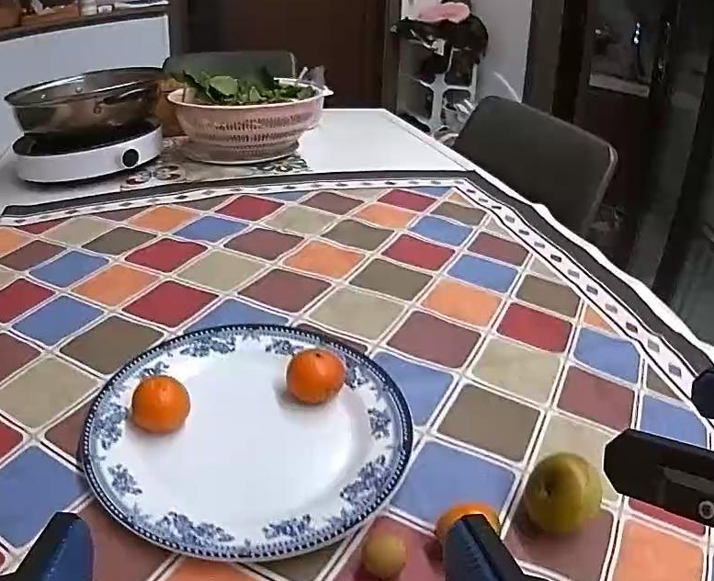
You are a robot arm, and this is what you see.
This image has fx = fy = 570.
Tell me the distance from the viewpoint to the induction cooker @ x=89, y=133. (in centimetres) A rough figure will do. Number only.
77
Find the depth of the blue-and-white plate @ x=365, y=473. (in centimetres) A rough figure will do. Number only.
33
Say which is more distant from the camera: the point at x=630, y=176 or the point at x=238, y=185.
point at x=630, y=176
If you stretched a string from the blue-and-white plate @ x=365, y=473 straight to the induction cooker @ x=89, y=133, how long would it be? (in centimetres) A rough figure will do. Number only.
70
Now determine: the point at x=0, y=18 or the point at x=491, y=14, which is farther from the camera?
point at x=491, y=14
What distance separates the point at x=219, y=506 from the camera? (in centimetres) A rough figure will do. Number only.
31
